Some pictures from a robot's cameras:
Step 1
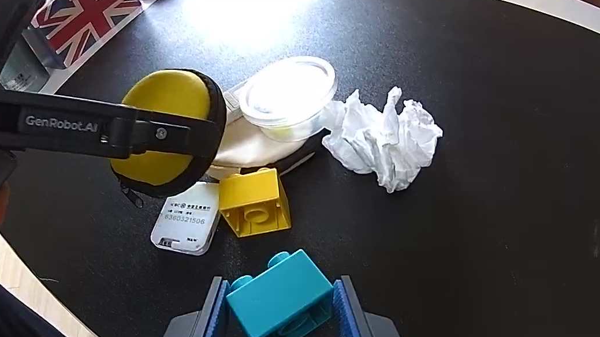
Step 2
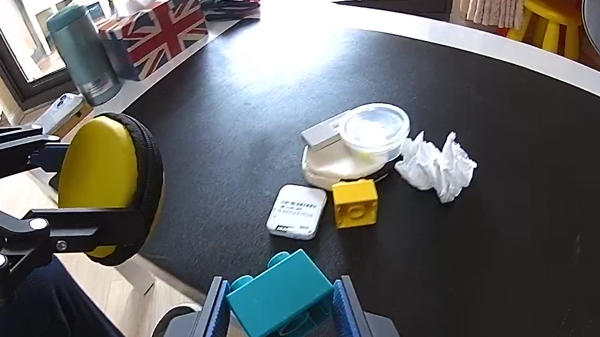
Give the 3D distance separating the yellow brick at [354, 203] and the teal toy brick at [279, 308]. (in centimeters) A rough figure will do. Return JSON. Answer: {"result_cm": 16}
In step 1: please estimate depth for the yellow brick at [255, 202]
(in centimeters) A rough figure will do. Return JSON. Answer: {"result_cm": 17}
